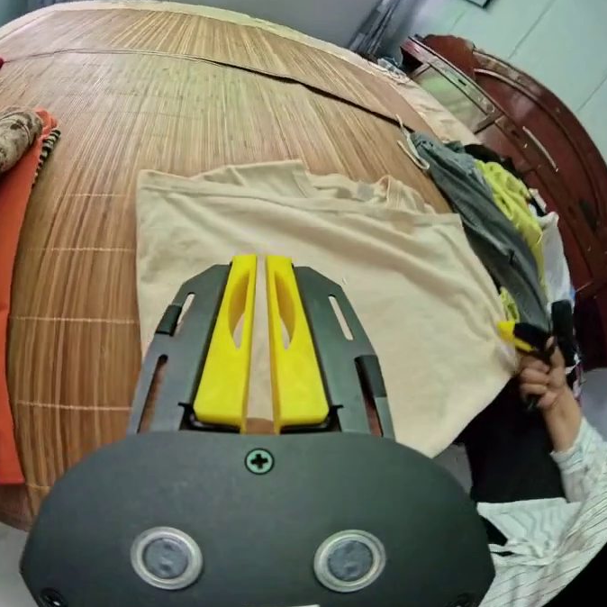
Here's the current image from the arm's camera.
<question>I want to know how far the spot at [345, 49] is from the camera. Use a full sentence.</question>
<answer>The distance between the lens and the spot at [345, 49] is 41.7 inches.</answer>
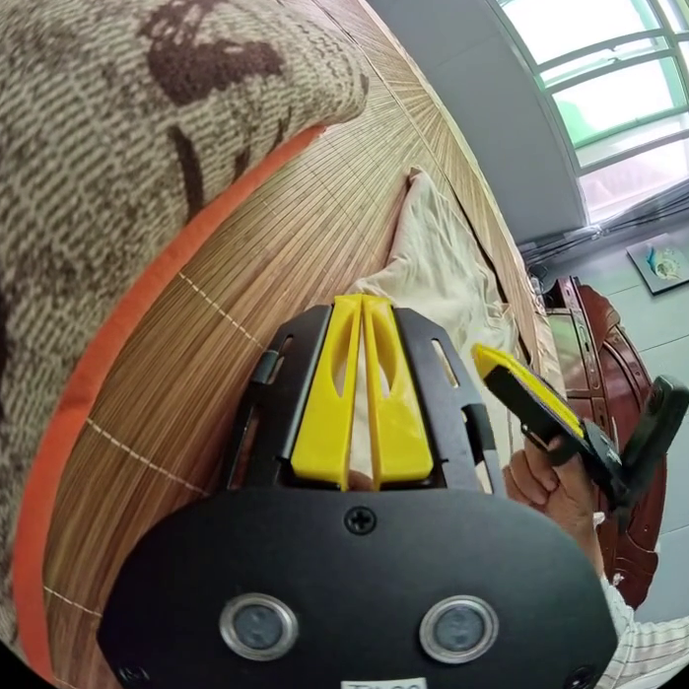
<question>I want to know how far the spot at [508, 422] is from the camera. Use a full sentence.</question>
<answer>The distance between the lens and the spot at [508, 422] is 19.2 inches.</answer>
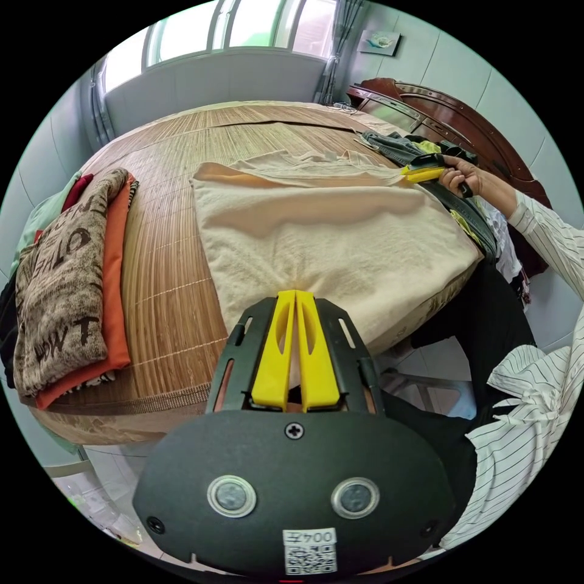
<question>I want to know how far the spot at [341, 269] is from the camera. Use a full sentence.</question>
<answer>The distance between the lens and the spot at [341, 269] is 8.4 inches.</answer>
